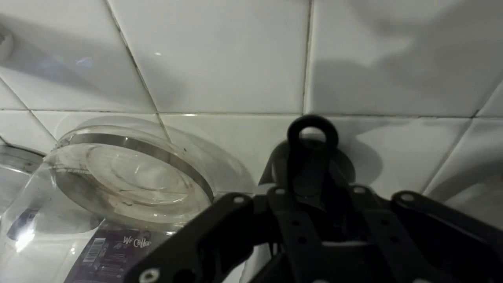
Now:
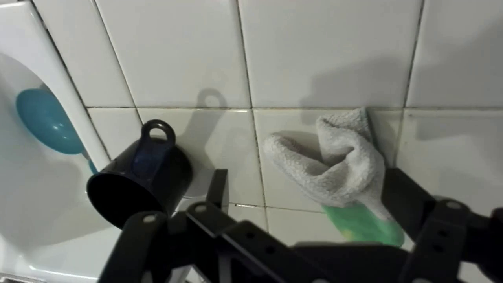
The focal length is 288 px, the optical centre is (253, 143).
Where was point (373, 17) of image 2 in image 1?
out of view
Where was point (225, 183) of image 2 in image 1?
on the gripper
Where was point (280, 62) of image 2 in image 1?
out of view
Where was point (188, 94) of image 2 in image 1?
out of view
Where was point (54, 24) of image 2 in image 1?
out of view
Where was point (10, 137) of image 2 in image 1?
out of view
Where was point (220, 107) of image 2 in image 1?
out of view
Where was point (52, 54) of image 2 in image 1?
out of view
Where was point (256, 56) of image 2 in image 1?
out of view
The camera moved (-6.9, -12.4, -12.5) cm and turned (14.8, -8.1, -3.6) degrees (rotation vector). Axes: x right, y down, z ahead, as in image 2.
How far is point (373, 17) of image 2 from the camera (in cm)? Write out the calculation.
Same point in image 1: out of view, so can't triangulate
Depth by eye ≈ 17.6 cm
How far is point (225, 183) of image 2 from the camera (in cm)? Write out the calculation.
Same point in image 1: it moves with the camera, so can't triangulate
Depth by eye ≈ 14.0 cm
